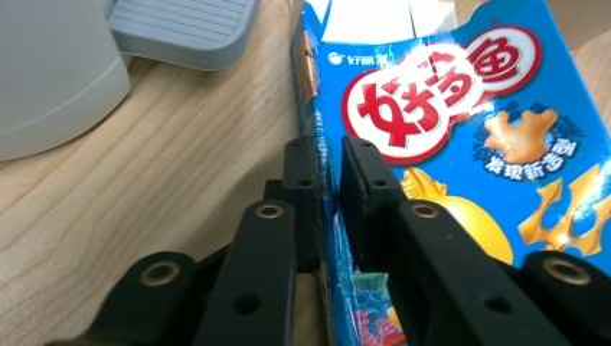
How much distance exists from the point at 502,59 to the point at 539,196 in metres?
0.058

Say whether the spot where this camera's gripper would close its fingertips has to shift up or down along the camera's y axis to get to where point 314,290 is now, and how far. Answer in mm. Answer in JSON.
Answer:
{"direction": "down", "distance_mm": 37}

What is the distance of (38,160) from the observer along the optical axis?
0.100 meters

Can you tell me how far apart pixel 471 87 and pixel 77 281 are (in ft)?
0.514

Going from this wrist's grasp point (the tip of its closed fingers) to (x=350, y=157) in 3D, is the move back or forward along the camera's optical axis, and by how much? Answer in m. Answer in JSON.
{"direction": "back", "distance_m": 0.021}

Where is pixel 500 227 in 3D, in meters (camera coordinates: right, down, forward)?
(0.068, 0.019, 0.109)

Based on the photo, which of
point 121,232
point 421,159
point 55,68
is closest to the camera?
point 55,68

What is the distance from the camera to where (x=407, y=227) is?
6.6cm

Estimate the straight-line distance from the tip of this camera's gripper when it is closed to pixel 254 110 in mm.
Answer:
42

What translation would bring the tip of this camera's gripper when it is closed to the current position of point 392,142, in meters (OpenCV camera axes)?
(0.024, -0.014, 0.009)

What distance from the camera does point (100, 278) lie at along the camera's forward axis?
0.094 m

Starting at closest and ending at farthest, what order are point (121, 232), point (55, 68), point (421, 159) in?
point (55, 68) < point (121, 232) < point (421, 159)

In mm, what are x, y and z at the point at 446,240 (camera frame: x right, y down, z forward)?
(28, 13, 62)

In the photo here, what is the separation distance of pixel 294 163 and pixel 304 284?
45 mm

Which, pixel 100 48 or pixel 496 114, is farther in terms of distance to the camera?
pixel 496 114

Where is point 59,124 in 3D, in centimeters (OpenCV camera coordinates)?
(-7.4, -1.5, 9.3)

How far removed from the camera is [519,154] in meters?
0.113

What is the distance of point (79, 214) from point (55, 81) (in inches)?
1.65

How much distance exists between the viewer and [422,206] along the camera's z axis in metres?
0.073

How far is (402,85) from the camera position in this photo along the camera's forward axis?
129 millimetres

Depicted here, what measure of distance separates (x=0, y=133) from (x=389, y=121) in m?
0.123

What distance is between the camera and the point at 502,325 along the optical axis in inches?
1.77

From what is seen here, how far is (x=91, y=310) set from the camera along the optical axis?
9.1cm

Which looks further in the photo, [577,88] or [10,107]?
[577,88]

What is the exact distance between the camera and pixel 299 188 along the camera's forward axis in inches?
3.02

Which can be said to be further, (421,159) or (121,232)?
(421,159)

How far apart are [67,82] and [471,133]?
0.442ft
